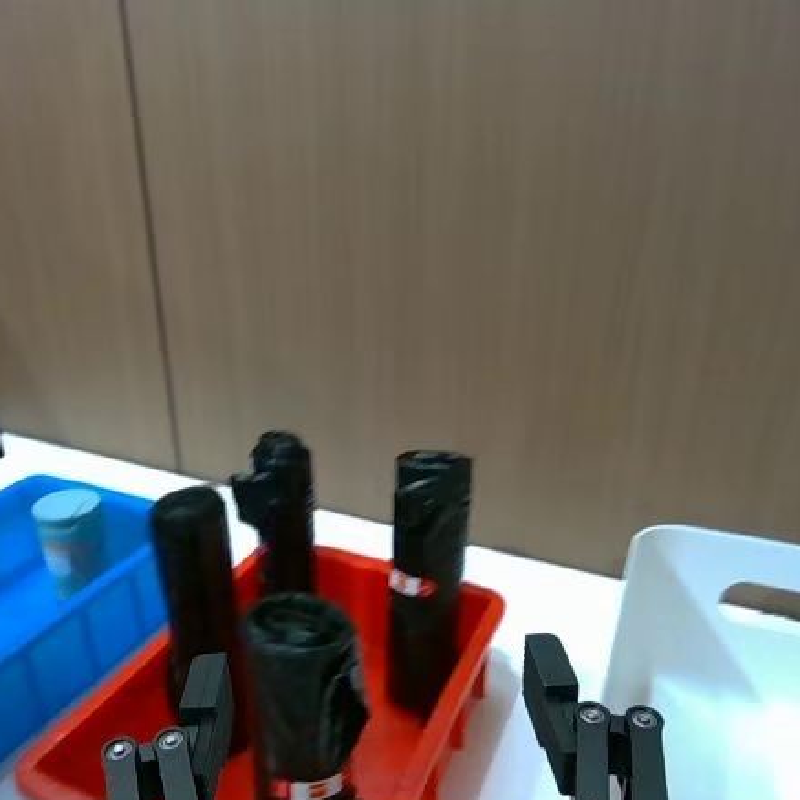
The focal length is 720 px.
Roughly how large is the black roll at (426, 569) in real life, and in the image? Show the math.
True span ≈ 16.2 cm
Endpoints: (414, 710), (436, 453)
Span in the image = √((436 - 414)² + (710 - 453)²) = 258 px
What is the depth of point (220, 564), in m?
0.380
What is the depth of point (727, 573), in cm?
43.5
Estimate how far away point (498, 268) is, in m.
0.540
